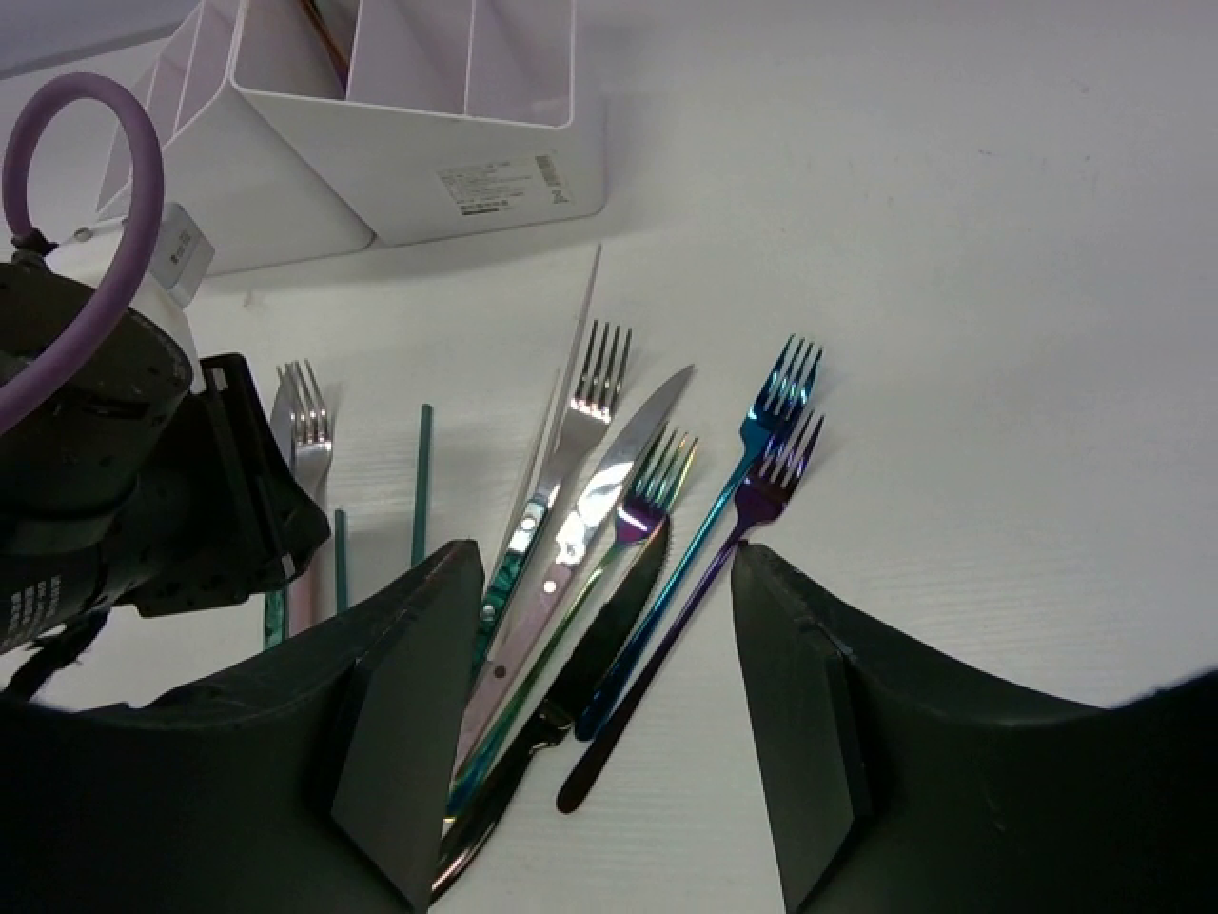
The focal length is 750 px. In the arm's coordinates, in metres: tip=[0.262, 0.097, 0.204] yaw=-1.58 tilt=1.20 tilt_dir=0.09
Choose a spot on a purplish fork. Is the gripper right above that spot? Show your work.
Purplish fork: pixel (779, 478)
Where the gripper would land: (720, 645)
Error right in the image ≈ 0.031 m
Error up in the image ≈ 0.074 m
Image right, in the arm's axes = (cos(yaw), sin(yaw)) = (cos(-1.58), sin(-1.58)) = (-0.009, -1.000)
Image up, in the arm's axes = (-sin(yaw), cos(yaw)) = (1.000, -0.009)
Move = error right × image right + error up × image up = 0.031 × (-0.009, -1.000) + 0.074 × (1.000, -0.009) = (0.074, -0.032) m
Target = tip + move = (0.262, 0.097) + (0.074, -0.032) = (0.336, 0.065) m
Distance to move = √(0.074² + (-0.032)²) = 0.081 m
Lined up (within 0.02 m)? 0.081 ≥ 0.02, so no
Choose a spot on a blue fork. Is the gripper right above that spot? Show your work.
Blue fork: pixel (785, 381)
Where the gripper would land: (720, 645)
Error right in the image ≈ 0.037 m
Error up in the image ≈ 0.123 m
Image right, in the arm's axes = (cos(yaw), sin(yaw)) = (cos(-1.58), sin(-1.58)) = (-0.009, -1.000)
Image up, in the arm's axes = (-sin(yaw), cos(yaw)) = (1.000, -0.009)
Move = error right × image right + error up × image up = 0.037 × (-0.009, -1.000) + 0.123 × (1.000, -0.009) = (0.123, -0.038) m
Target = tip + move = (0.262, 0.097) + (0.123, -0.038) = (0.385, 0.059) m
Distance to move = √(0.123² + (-0.038)²) = 0.129 m
Lined up (within 0.02 m)? 0.129 ≥ 0.02, so no
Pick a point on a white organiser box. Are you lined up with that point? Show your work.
White organiser box: pixel (478, 181)
Where the gripper would land: (720, 645)
Error right in the image ≈ -0.112 m
Error up in the image ≈ 0.239 m
Image right, in the arm's axes = (cos(yaw), sin(yaw)) = (cos(-1.58), sin(-1.58)) = (-0.009, -1.000)
Image up, in the arm's axes = (-sin(yaw), cos(yaw)) = (1.000, -0.009)
Move = error right × image right + error up × image up = -0.112 × (-0.009, -1.000) + 0.239 × (1.000, -0.009) = (0.240, 0.110) m
Target = tip + move = (0.262, 0.097) + (0.240, 0.110) = (0.502, 0.207) m
Distance to move = √(0.240² + 0.110²) = 0.264 m
Lined up (within 0.02 m)? 0.264 ≥ 0.02, so no
